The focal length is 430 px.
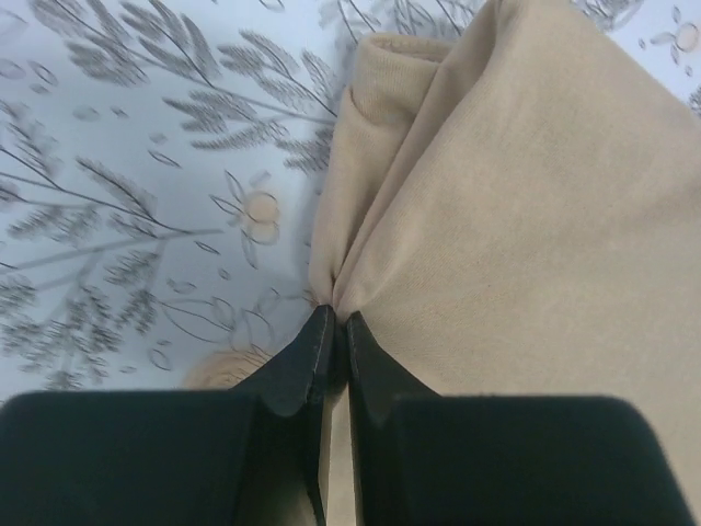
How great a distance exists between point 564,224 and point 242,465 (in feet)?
0.508

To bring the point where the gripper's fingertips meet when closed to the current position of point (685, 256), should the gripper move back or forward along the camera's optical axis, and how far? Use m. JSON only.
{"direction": "forward", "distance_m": 0.025}

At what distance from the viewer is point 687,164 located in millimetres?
158

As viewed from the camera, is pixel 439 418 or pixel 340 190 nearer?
pixel 439 418

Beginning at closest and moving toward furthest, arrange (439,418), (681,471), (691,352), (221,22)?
(439,418) → (221,22) → (691,352) → (681,471)

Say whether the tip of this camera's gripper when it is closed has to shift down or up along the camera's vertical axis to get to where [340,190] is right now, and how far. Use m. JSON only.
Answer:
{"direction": "up", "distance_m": 0.043}

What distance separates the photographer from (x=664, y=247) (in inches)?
6.67

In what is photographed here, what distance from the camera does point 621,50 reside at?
0.139m

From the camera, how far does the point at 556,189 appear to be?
149mm

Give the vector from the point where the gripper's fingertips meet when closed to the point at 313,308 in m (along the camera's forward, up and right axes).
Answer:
(0.007, 0.003, -0.009)

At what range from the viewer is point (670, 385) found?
195 mm

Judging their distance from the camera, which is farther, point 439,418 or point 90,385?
point 90,385

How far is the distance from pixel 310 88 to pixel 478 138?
0.055 metres

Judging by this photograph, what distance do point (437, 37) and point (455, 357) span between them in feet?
0.370

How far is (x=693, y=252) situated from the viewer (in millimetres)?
174

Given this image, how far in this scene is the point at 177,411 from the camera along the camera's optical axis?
3.3 cm

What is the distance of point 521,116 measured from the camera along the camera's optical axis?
0.449ft

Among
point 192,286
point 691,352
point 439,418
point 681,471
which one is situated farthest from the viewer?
point 681,471

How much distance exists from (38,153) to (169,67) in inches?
1.81

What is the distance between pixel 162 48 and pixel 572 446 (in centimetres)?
13.8

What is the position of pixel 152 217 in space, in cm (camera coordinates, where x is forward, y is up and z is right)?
(13.6, 1.6, -6.0)

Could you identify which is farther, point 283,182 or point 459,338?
point 459,338

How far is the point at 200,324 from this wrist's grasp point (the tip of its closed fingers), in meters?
0.048

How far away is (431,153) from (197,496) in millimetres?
122

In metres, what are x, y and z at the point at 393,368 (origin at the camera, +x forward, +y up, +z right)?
(0.091, -0.022, 0.011)

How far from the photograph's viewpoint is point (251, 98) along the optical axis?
131 millimetres

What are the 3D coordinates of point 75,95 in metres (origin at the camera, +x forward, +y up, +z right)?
(0.122, 0.049, -0.077)
